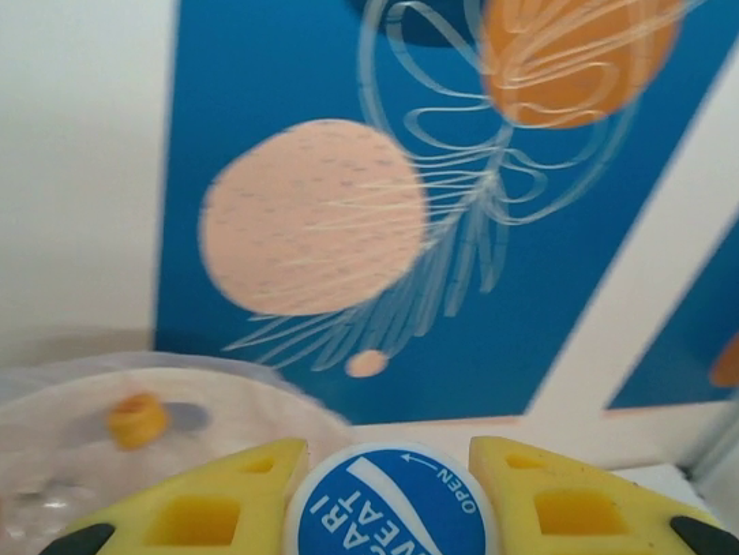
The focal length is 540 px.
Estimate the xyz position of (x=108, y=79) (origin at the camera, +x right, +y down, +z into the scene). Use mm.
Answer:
(-151, -115, 309)

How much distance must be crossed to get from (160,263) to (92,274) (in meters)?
0.046

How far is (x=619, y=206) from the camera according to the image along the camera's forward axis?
18.97 inches

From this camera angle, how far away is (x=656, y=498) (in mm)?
74

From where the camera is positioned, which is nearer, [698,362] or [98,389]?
[98,389]

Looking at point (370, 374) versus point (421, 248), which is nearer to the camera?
point (421, 248)

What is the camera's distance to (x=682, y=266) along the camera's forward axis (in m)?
0.560

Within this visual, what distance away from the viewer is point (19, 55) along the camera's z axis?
29.1cm

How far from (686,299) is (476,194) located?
33.4 cm

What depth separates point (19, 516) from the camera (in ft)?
0.913

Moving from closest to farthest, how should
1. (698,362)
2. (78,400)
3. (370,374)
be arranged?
(78,400) < (370,374) < (698,362)

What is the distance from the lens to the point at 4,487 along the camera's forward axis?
0.283 meters

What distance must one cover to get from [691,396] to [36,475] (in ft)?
2.533

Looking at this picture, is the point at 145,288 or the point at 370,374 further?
the point at 370,374

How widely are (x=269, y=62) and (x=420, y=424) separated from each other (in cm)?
41.2

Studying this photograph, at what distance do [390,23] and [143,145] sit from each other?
17.3 cm

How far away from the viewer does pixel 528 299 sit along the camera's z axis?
0.520 metres

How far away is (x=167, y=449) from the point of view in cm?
33.4

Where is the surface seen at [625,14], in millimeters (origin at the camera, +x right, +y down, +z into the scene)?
(184, -189, 373)

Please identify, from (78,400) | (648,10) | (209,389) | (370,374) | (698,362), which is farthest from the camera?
(698,362)

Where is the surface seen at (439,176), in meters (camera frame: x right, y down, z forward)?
(0.054, -0.078, 0.410)

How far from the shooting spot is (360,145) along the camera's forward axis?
377 millimetres

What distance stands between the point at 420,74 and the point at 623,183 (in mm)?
227
